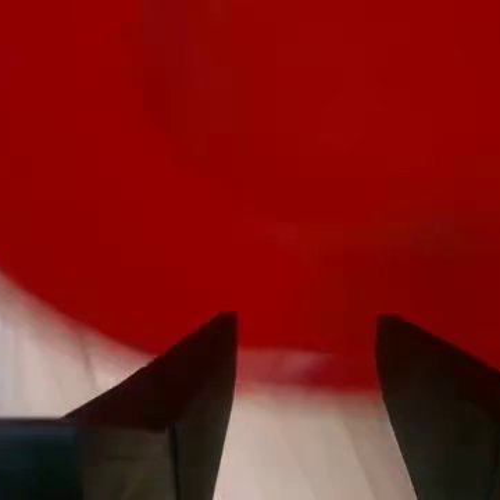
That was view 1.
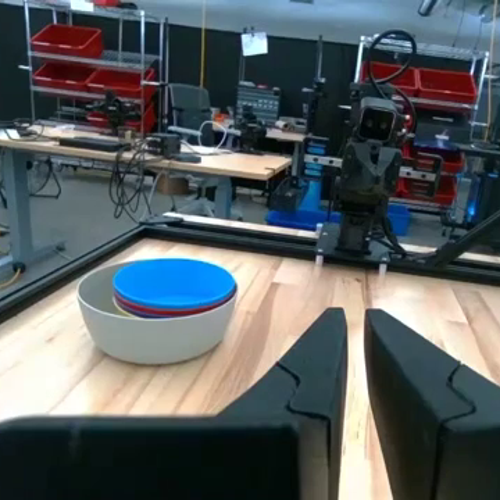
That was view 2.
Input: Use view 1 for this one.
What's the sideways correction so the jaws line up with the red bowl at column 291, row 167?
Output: 0.2 inches to the left.
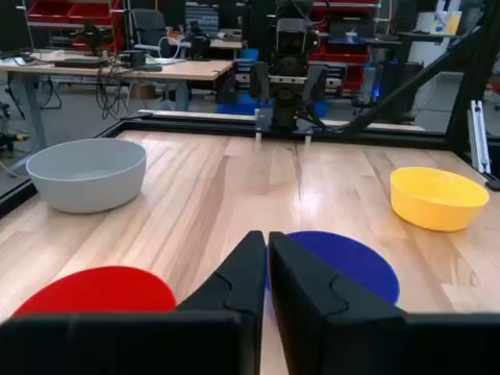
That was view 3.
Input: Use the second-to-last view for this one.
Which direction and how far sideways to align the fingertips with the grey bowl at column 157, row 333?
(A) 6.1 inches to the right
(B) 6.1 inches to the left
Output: B
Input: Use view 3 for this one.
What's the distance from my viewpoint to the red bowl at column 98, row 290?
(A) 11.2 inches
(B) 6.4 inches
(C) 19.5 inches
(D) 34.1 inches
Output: A
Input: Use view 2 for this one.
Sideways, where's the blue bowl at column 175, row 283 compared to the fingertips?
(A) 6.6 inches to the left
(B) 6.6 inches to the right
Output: A
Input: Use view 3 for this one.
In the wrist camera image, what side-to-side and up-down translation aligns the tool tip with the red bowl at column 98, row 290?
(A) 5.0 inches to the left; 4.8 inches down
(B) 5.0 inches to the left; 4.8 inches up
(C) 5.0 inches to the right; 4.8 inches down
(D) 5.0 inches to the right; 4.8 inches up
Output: A
